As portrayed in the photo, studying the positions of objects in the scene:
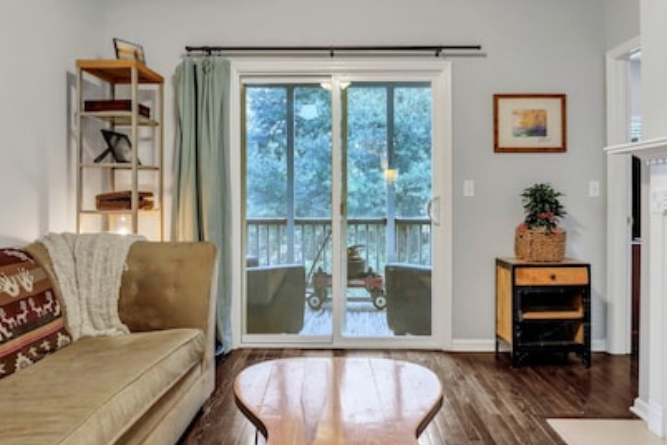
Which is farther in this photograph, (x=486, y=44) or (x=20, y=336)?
(x=486, y=44)

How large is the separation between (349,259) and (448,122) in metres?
1.24

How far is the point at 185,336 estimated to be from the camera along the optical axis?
246 centimetres

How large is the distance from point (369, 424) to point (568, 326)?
2.34 metres

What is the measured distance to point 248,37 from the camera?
143 inches

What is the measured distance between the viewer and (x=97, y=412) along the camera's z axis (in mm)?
1615

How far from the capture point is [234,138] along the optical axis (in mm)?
3701

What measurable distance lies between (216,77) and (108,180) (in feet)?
3.59

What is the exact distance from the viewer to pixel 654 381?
2526 millimetres

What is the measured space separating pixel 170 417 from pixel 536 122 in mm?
3024

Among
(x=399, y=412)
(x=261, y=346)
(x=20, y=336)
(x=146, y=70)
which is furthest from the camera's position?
(x=261, y=346)

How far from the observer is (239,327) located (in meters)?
3.82

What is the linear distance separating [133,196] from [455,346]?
8.03 ft

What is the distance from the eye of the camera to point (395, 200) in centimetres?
375

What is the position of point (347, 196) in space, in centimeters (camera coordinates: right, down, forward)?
(10, -20, 376)

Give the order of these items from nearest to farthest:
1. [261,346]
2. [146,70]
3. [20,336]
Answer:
[20,336], [146,70], [261,346]

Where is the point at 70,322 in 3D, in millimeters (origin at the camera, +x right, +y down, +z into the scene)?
(-1251, 473, 2451)

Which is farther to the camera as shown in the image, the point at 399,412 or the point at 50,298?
the point at 50,298

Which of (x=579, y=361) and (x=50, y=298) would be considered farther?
(x=579, y=361)

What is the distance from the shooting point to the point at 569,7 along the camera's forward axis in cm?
359

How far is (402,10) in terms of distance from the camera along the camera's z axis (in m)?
3.61

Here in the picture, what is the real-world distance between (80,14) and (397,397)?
3.14 m

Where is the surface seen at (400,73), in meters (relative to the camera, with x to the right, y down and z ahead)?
(0.49, -1.08, 3.65)
